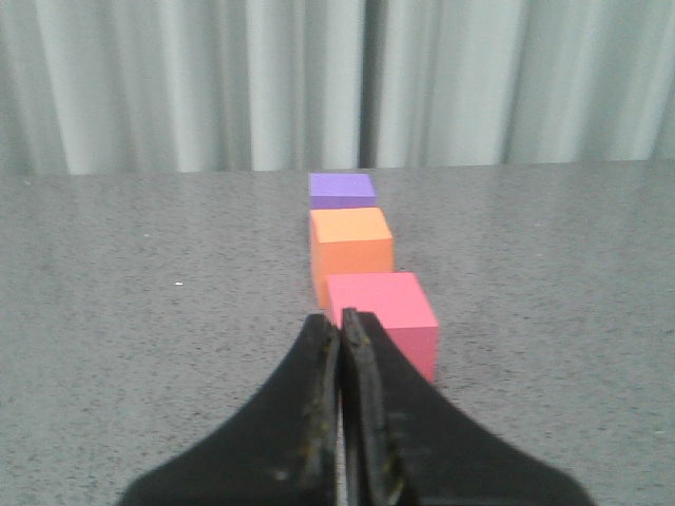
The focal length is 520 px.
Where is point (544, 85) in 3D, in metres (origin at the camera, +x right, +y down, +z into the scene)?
(0.291, -0.202, 0.734)

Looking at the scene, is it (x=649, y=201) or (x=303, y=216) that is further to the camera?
(x=649, y=201)

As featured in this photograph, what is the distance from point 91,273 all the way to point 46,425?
0.17 m

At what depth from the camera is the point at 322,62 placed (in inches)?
26.36

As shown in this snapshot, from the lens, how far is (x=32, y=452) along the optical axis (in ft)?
0.94

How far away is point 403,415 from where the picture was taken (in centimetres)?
7.4

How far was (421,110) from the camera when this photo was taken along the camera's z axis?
73.1 centimetres

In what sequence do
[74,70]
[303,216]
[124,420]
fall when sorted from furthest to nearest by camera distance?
1. [74,70]
2. [303,216]
3. [124,420]

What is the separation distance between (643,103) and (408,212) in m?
0.43

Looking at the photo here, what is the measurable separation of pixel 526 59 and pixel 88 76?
56.9cm

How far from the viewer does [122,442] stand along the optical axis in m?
0.29

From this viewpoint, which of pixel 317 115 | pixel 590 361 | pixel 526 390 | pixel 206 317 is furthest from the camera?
pixel 317 115

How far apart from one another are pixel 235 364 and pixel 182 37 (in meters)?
0.43

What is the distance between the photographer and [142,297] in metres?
0.42

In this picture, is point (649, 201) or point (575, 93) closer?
point (649, 201)

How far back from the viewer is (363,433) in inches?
3.33

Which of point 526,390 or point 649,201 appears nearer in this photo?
point 526,390

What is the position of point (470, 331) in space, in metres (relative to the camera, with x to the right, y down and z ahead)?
(0.101, 0.078, 0.396)

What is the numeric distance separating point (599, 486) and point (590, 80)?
59.2 centimetres

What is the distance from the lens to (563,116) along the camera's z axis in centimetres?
74.5

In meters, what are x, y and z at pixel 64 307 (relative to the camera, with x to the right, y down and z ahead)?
(-0.214, 0.061, 0.409)

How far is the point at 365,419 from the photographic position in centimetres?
8.4

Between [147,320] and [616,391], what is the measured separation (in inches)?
13.15
